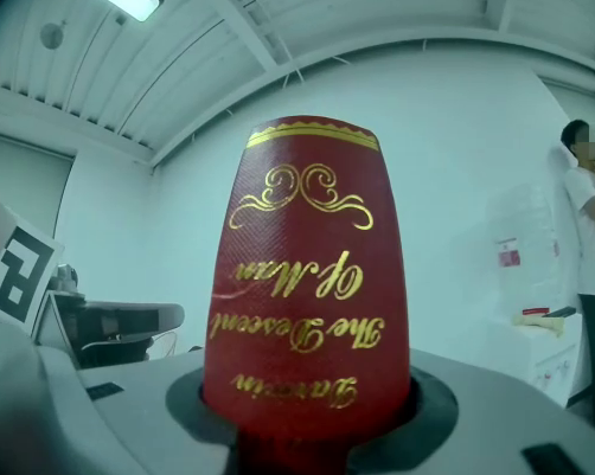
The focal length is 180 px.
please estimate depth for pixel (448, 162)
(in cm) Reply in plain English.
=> The camera sees pixel (448, 162) at a depth of 68.7 centimeters.
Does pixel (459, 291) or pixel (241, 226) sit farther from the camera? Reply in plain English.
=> For pixel (459, 291) versus pixel (241, 226), the deeper object is pixel (459, 291).
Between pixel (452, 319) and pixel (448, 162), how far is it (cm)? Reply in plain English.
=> Measured point to point, pixel (448, 162) and pixel (452, 319) are 75.5 centimeters apart.
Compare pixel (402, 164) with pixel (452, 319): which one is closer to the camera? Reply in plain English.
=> Comparing pixel (402, 164) with pixel (452, 319), the nearer to the camera is pixel (452, 319).
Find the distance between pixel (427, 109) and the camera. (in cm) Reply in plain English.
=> Pixel (427, 109) lies at roughly 76.9 centimeters from the camera.
